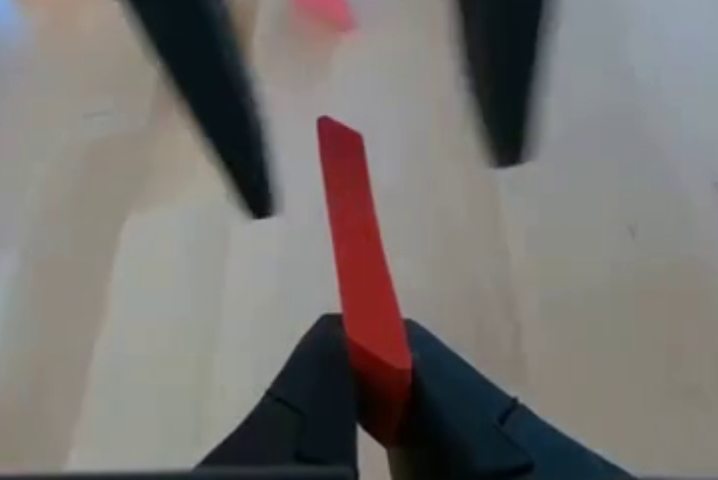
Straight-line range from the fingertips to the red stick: 2.0 centimeters.
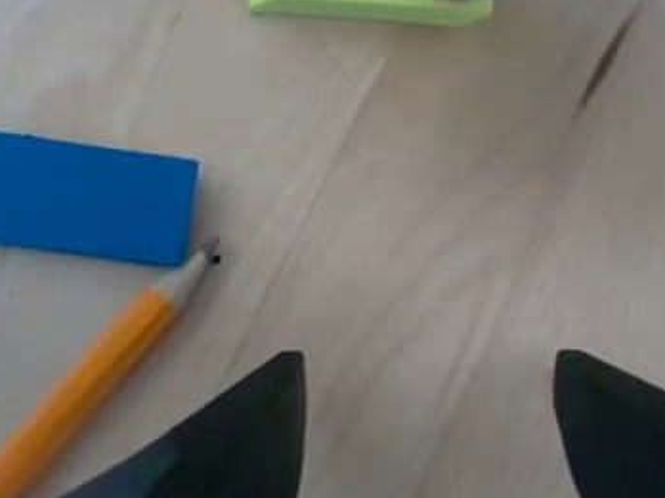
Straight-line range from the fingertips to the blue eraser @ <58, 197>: 7.6 centimeters.
